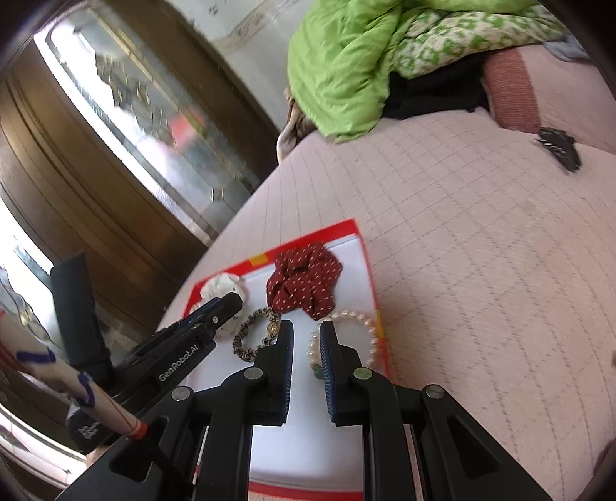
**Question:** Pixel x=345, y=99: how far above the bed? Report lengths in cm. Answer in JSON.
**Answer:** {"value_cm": 9.6}

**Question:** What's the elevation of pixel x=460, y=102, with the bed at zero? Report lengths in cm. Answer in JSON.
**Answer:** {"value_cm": 2.4}

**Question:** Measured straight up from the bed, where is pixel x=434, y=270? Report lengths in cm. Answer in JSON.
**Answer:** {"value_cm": 0.0}

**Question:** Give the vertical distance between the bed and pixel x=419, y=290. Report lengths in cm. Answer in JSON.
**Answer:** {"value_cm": 0.0}

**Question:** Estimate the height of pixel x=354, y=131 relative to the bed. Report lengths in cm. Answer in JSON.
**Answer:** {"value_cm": 3.0}

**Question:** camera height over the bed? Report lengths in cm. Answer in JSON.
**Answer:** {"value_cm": 19.2}

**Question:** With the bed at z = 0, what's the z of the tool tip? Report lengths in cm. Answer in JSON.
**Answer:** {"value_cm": 8.7}

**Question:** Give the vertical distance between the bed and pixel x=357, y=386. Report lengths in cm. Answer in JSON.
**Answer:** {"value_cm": 11.2}

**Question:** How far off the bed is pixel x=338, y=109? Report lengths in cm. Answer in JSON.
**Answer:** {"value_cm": 8.2}

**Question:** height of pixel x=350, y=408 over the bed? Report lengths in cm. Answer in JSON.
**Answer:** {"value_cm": 11.5}

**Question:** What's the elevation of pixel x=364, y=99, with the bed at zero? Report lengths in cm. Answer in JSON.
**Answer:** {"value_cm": 8.2}

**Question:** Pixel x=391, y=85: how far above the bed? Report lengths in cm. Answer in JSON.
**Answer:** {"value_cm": 8.3}

